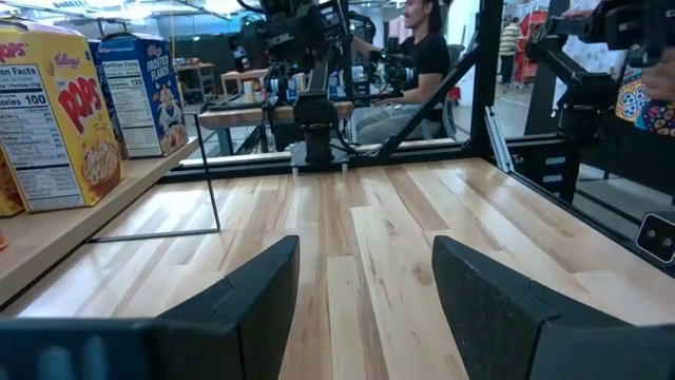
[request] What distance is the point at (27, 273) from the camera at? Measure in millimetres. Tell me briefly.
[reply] From where the picture was taken, the point at (27, 273) is about 189 mm away.
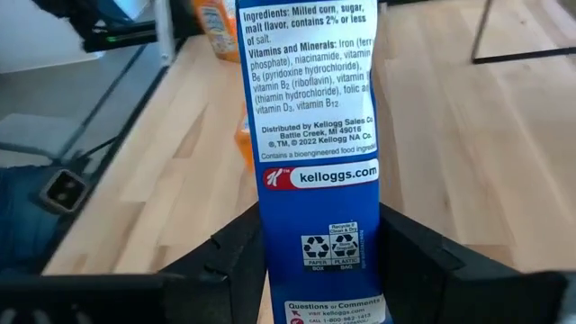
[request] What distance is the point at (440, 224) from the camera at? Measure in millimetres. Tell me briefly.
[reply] From where the picture was taken, the point at (440, 224) is about 277 mm away.
